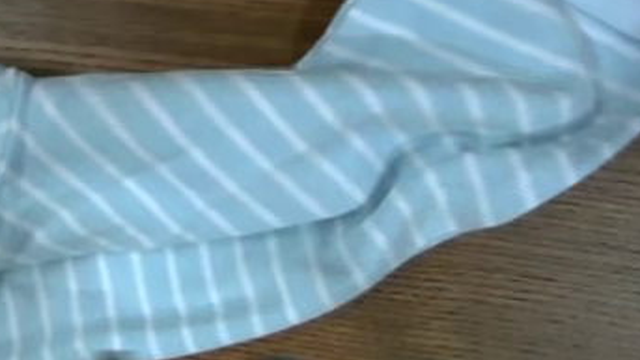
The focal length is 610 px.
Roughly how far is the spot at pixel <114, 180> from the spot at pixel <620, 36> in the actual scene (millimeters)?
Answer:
about 133 mm
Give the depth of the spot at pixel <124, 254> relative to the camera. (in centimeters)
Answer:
about 16.6 cm
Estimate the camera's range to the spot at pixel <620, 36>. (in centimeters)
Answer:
about 16.7 cm
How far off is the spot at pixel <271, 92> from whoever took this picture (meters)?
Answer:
about 0.143 m
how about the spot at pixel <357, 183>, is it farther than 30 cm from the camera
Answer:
no
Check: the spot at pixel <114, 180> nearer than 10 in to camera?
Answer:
yes
